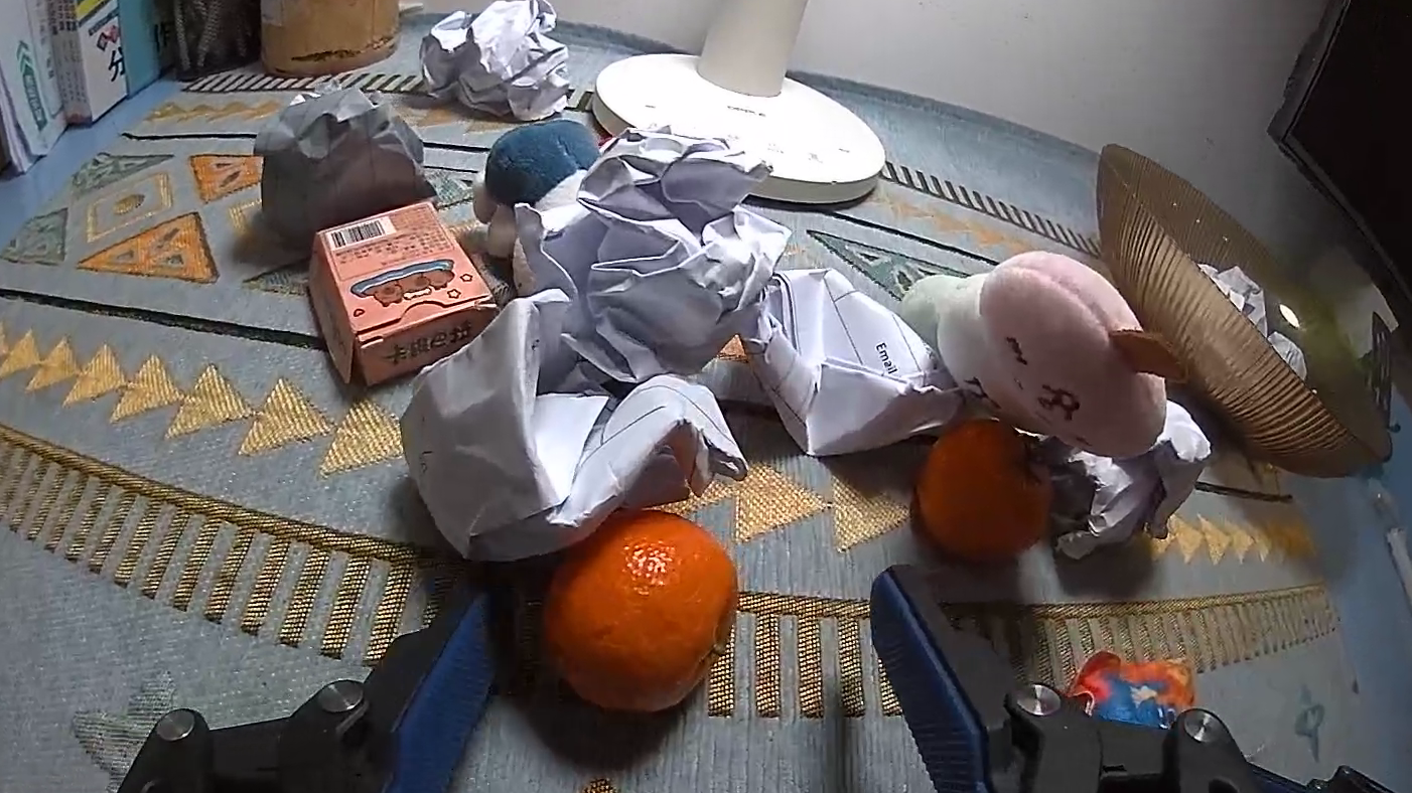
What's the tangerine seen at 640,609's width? Probably around 0.030 meters.
